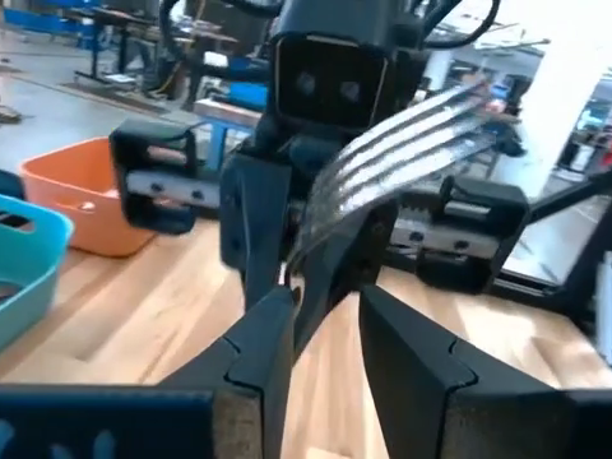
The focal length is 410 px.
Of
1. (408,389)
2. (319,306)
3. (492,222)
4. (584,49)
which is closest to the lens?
(408,389)

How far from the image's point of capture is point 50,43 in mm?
5308

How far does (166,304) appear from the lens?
40.7cm

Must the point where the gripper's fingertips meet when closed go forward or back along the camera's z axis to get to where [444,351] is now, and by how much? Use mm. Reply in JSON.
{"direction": "back", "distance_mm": 40}

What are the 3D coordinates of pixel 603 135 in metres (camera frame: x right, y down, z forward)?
(3.332, -1.049, 4.682)

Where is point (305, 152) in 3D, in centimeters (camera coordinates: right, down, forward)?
(0.0, -3.4, 18.1)

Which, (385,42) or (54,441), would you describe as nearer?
(54,441)

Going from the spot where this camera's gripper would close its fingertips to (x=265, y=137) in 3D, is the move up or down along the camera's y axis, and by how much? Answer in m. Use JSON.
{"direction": "up", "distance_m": 0.061}

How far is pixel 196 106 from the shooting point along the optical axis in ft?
5.301

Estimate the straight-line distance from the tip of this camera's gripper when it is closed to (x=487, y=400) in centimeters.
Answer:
6.0

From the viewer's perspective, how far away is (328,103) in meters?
0.174

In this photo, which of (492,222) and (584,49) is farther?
(584,49)

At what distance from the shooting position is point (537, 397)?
43 millimetres

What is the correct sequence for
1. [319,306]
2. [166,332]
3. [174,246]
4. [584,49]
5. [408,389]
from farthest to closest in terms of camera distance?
[584,49] → [174,246] → [166,332] → [319,306] → [408,389]

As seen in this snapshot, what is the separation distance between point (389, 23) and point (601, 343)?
565 millimetres

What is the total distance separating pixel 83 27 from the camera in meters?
5.122

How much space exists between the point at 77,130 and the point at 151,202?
13.137 feet

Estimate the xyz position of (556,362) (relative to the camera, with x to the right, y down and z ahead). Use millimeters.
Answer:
(296, 157, 491)

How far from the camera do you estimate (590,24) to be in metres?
4.444

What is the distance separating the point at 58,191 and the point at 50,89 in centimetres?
518.8

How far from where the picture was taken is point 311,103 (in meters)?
0.175

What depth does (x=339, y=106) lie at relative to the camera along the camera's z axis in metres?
0.175

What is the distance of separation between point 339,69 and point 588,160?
5678 mm

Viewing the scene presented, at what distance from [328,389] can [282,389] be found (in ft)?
0.980

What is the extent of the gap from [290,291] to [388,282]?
19.12 inches

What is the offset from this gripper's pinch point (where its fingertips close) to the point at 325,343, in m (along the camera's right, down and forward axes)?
(0.013, 0.094, 0.304)

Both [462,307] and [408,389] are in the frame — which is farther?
[462,307]
